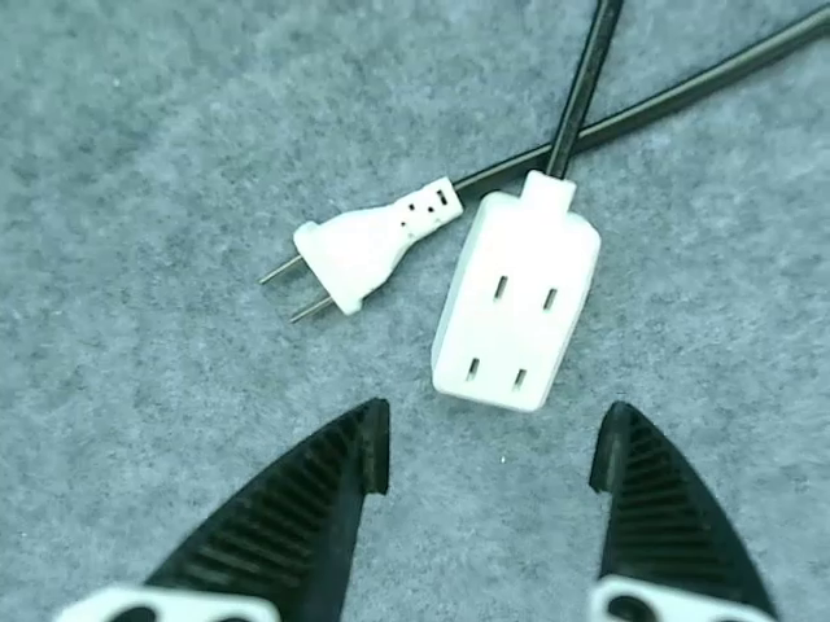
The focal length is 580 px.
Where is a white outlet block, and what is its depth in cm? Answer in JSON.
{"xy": [516, 299], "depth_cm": 14.4}
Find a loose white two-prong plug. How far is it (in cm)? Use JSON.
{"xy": [352, 250], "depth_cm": 15.2}
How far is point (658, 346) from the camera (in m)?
0.170
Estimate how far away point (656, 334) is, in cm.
16.9
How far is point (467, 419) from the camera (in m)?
0.182
